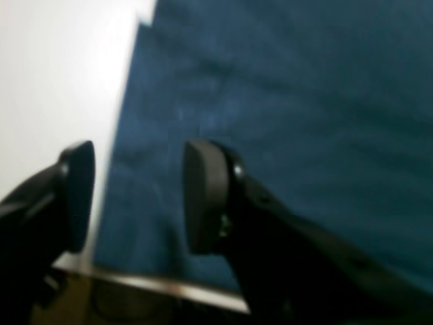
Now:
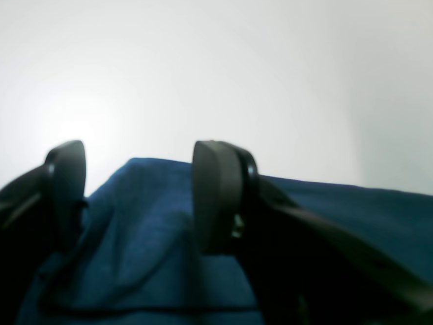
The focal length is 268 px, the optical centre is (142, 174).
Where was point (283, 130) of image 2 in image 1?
out of view
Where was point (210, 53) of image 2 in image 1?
out of view
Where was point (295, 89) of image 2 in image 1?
out of view
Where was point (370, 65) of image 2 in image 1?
out of view
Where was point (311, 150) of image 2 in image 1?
out of view
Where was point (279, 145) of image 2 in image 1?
out of view
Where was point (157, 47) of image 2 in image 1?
out of view
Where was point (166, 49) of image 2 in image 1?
out of view
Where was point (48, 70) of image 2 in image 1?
out of view
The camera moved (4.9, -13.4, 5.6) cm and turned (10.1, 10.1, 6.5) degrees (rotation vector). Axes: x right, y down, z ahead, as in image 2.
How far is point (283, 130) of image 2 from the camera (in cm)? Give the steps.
Same point in image 1: out of view, so can't triangulate
Depth ≈ 21.6 cm
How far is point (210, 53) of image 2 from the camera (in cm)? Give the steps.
Same point in image 1: out of view, so can't triangulate
Depth ≈ 22.0 cm
